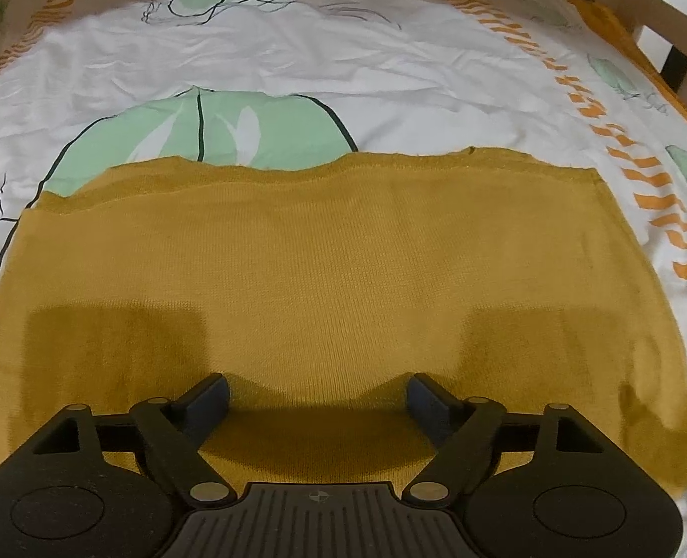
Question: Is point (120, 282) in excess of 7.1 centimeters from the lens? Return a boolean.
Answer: True

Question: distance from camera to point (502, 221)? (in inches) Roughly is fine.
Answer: 7 inches or so.

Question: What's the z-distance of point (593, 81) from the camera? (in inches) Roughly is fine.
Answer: Somewhere near 14 inches.

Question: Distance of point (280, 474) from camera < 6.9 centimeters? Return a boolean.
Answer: False

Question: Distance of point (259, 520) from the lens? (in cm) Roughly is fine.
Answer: About 5 centimeters.

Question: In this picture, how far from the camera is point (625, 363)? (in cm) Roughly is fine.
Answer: Around 14 centimeters.

